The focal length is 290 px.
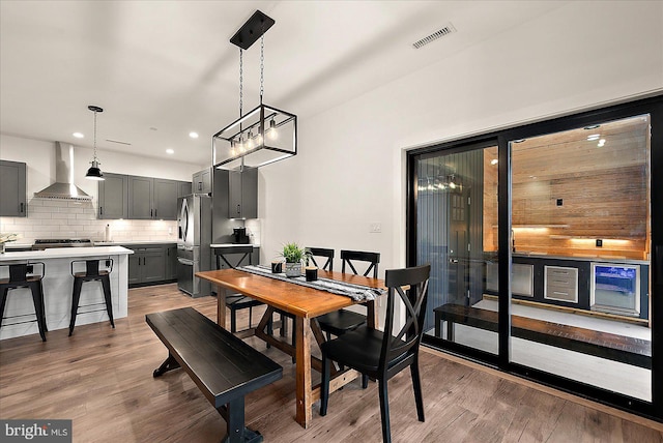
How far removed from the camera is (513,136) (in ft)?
8.39

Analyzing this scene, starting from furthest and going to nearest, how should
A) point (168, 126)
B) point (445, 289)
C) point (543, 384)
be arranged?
point (168, 126) > point (445, 289) > point (543, 384)

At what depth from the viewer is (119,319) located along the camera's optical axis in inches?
159

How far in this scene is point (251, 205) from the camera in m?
5.63

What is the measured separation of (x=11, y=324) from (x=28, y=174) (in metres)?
3.40

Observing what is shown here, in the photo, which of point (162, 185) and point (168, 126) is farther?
point (162, 185)

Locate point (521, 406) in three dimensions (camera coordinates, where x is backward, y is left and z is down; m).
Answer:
(-2.10, -1.36, 1.32)

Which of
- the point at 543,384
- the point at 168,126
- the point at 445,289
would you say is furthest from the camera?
the point at 168,126

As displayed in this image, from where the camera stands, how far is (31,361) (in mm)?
2770

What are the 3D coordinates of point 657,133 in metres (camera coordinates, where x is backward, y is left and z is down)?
(-1.95, -2.16, -0.59)

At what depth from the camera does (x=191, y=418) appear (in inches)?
77.0

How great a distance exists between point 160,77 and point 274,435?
358 centimetres

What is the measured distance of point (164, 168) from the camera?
6.97 m

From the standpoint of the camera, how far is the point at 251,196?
5625 millimetres

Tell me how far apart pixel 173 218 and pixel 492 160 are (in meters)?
6.78

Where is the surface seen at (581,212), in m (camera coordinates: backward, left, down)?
(-2.72, -2.31, -0.08)

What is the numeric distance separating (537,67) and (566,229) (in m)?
1.63

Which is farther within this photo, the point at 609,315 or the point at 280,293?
the point at 609,315

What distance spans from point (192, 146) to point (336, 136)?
3.47 metres

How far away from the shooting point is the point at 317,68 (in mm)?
3084

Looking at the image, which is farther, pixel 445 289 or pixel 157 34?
pixel 445 289

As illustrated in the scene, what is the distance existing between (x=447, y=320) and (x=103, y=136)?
247 inches

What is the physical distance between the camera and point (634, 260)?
243cm
